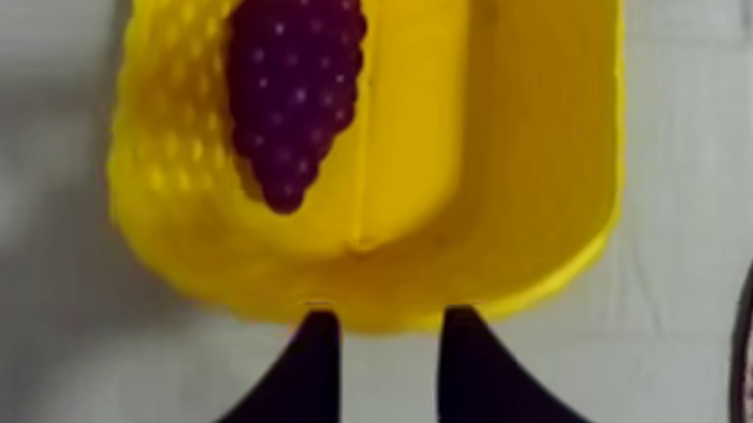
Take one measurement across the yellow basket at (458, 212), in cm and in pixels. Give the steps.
True span ≈ 19.3 cm
Opposite edges: (119, 88), (621, 88)
Span in the image = 621 - 119 = 502 px
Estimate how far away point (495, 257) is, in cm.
29.8
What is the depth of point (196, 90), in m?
0.319
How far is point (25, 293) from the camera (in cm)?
35.8
